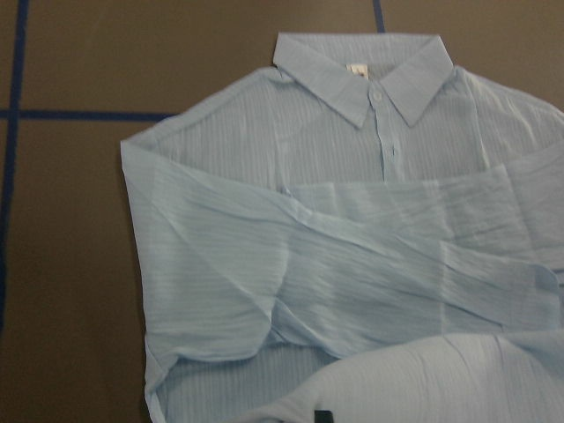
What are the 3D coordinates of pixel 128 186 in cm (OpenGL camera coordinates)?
(-15.2, 2.7, -40.4)

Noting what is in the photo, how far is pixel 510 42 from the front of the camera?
573 millimetres

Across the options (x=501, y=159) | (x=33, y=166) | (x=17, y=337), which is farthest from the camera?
(x=501, y=159)

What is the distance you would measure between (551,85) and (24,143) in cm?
65.3

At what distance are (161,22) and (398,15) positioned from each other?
0.31m

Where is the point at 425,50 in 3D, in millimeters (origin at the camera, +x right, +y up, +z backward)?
(183, 210, -526)

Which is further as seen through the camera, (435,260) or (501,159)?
(501,159)

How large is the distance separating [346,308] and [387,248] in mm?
80

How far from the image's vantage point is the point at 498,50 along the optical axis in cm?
56.5

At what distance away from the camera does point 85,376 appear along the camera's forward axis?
357 mm

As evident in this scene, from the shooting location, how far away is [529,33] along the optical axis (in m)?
0.58

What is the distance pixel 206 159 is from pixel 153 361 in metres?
0.20

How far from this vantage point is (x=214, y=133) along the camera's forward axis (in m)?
0.44

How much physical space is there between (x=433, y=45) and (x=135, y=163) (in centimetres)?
40.1

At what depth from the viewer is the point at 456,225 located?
47.0 centimetres

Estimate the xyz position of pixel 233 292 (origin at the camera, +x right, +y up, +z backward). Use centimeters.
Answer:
(-4.5, -7.3, -38.4)

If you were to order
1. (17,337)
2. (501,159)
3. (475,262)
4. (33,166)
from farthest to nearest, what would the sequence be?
(501,159)
(475,262)
(33,166)
(17,337)

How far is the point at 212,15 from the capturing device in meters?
0.50

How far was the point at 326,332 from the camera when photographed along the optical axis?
0.39 m

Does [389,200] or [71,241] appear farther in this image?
[389,200]

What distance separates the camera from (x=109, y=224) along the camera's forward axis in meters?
0.40

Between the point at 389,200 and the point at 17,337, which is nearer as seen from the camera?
the point at 17,337

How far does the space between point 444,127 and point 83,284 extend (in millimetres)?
437
